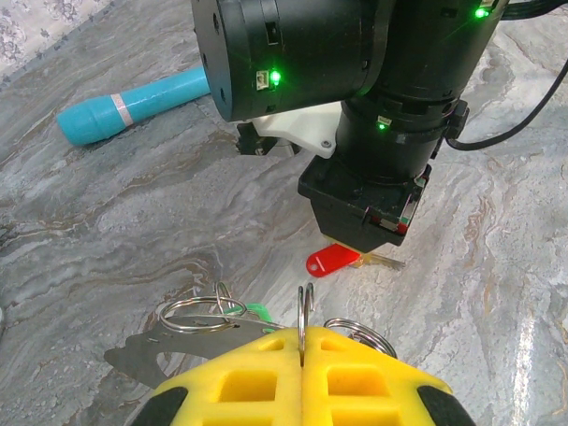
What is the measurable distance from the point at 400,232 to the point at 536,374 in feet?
0.49

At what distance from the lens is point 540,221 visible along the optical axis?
305 mm

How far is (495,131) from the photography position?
0.37 meters

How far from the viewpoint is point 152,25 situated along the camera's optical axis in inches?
22.60

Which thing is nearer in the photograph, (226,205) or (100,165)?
(226,205)

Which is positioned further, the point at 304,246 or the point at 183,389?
the point at 304,246

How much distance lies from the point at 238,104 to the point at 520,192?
11.93 inches

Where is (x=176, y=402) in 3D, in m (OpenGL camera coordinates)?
(-0.018, -0.031, -0.061)

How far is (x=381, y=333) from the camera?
0.27 metres

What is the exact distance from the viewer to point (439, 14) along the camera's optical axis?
13.0cm

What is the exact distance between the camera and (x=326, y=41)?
0.400 feet

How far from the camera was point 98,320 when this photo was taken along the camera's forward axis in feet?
0.98

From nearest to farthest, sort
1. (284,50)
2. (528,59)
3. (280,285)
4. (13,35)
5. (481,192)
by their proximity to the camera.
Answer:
1. (284,50)
2. (280,285)
3. (481,192)
4. (528,59)
5. (13,35)

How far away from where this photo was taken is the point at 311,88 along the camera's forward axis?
13.3cm

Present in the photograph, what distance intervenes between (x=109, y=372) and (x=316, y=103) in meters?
0.25

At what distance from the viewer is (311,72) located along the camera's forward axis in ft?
0.42

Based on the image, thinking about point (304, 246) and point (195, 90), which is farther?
point (195, 90)

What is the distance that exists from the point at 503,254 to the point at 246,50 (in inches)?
10.75

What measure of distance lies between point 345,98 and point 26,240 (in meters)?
0.35

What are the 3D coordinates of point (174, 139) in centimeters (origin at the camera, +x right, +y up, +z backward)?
(-12.2, 8.2, -41.3)

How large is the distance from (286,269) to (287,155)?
0.430 feet

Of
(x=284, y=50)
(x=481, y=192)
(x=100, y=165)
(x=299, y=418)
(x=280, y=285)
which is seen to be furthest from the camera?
(x=100, y=165)

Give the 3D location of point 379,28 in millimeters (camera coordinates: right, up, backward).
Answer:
(34, 65, -127)
